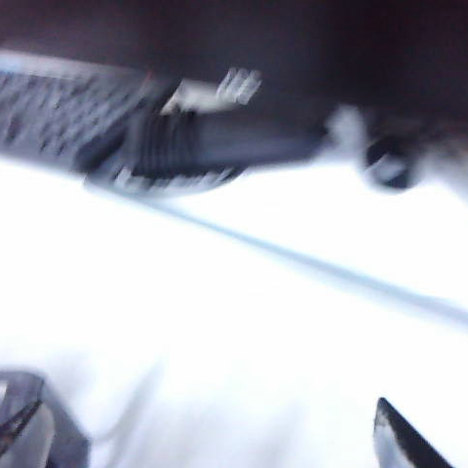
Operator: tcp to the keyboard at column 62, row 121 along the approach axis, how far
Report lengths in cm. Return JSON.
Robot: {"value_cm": 30.7}
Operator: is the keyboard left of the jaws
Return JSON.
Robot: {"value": true}
